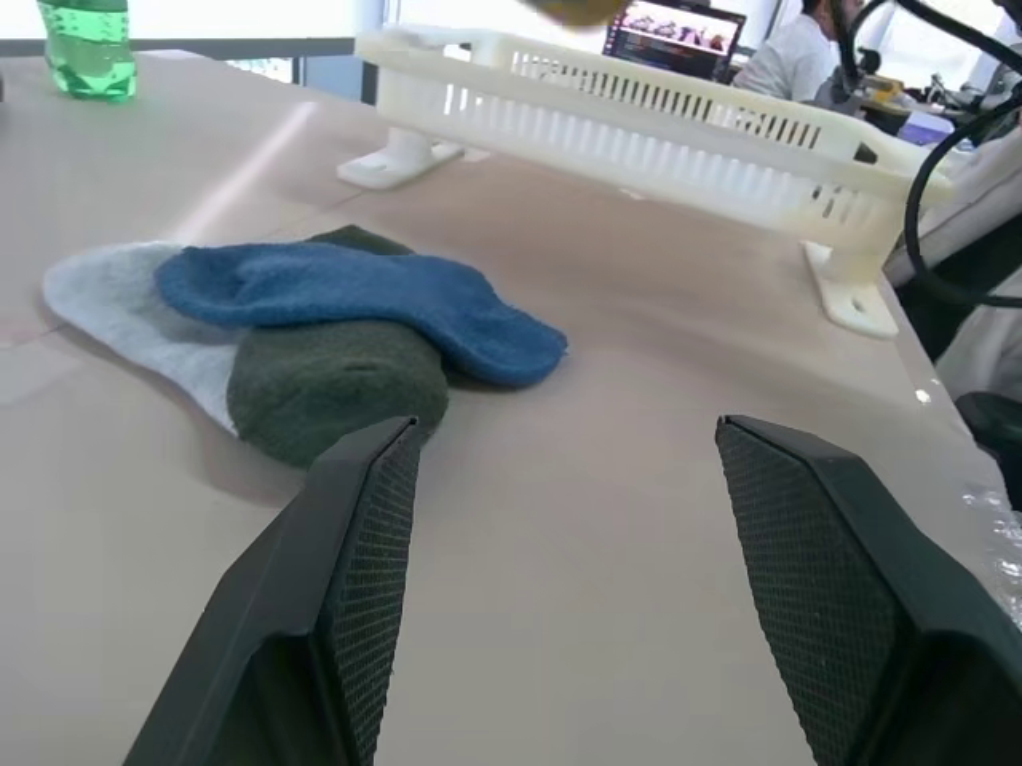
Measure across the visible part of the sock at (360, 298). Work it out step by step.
True size ≈ 17.5 cm
Opposite edges: (173, 258), (566, 342)
Apparent size = √((566 - 173)² + (342 - 258)²) = 402 px
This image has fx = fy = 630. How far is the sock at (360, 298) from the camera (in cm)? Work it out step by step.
Depth = focal length · true size / apparent size = 630 · 17.5 / 402 = 27.4 cm
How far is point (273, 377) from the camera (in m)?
0.199
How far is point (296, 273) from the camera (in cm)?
26.5
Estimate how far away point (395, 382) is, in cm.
21.4
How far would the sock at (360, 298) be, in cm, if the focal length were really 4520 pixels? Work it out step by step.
Depth = focal length · true size / apparent size = 4520 · 17.5 / 402 = 196.8 cm
